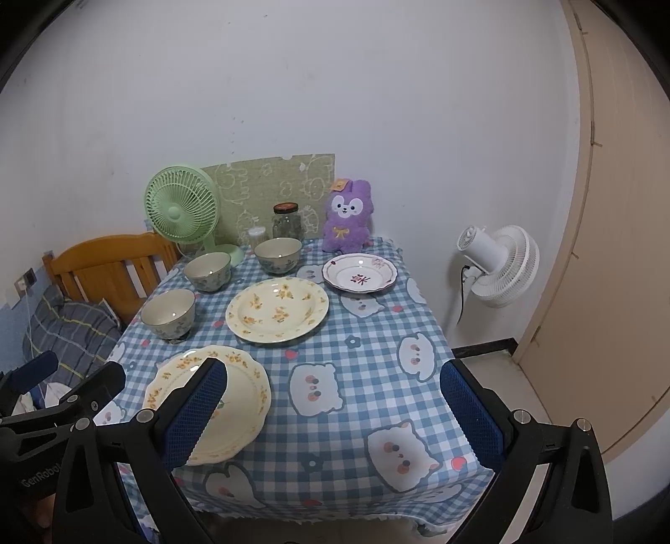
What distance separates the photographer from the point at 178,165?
18.36 inches

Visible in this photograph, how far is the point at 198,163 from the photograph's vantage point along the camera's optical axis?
0.650 meters

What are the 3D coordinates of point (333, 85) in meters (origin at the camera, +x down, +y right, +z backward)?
(-0.567, 0.000, -0.560)

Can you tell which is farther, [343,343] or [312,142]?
[312,142]

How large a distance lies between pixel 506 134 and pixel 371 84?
50.5 centimetres

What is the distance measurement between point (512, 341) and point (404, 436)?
1345 millimetres

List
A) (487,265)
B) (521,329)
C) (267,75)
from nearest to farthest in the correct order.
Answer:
(267,75) → (487,265) → (521,329)

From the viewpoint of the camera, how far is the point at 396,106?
603 millimetres

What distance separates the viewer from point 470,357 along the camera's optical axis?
4.152 ft

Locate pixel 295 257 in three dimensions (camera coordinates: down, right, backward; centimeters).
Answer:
(-7.1, -9.1, -61.5)

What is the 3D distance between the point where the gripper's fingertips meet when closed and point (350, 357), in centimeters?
30.5

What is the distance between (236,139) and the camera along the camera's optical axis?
24.72 inches

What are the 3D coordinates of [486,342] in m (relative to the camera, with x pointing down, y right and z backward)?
(0.306, 0.850, -1.223)

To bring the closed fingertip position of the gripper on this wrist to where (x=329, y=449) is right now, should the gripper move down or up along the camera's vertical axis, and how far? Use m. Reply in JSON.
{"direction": "down", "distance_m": 0.173}

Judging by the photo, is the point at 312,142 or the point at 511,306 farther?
the point at 511,306

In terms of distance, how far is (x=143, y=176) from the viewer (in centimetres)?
63.4

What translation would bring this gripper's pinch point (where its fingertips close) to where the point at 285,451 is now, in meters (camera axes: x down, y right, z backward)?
(0.178, -0.063, -0.154)

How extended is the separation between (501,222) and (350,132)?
65.7 centimetres

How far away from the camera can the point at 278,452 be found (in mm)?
283

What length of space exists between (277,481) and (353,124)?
0.815 meters

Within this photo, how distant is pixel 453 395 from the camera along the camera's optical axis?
3.65 inches

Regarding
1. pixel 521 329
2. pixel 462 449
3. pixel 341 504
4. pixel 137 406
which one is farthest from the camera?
pixel 521 329

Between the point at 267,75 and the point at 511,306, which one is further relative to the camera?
the point at 511,306

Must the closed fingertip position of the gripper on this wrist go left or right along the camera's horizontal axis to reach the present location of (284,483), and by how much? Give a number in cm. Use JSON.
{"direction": "left", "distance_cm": 6.0}

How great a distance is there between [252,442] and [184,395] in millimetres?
280

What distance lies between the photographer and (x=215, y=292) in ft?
1.941

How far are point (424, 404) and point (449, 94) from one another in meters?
0.834
